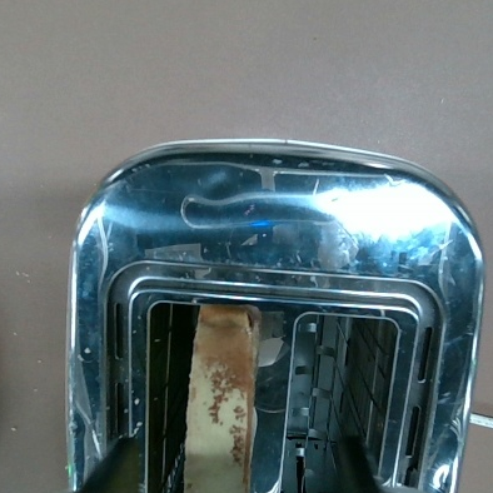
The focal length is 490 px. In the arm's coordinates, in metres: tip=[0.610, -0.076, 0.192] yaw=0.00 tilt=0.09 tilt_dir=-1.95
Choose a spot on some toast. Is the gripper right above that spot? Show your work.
Toast: pixel (218, 417)
Going straight down, the gripper lands at: (238, 456)
Error right in the picture ≈ -0.004 m
Error up in the picture ≈ 0.025 m
Picture right, in the arm's axes = (cos(yaw), sin(yaw)) = (cos(0.00), sin(0.00)) = (1.000, 0.000)
Picture up, in the arm's axes = (-sin(yaw), cos(yaw)) = (0.000, 1.000)
Move = error right × picture right + error up × picture up = -0.004 × (1.000, 0.000) + 0.025 × (0.000, 1.000) = (-0.004, 0.025) m
New position = tip + move = (0.610, -0.076) + (-0.004, 0.025) = (0.606, -0.051) m
Distance to move = √((-0.004)² + 0.025²) = 0.025 m
Lined up (within 0.02 m)? 0.025 ≥ 0.02, so no
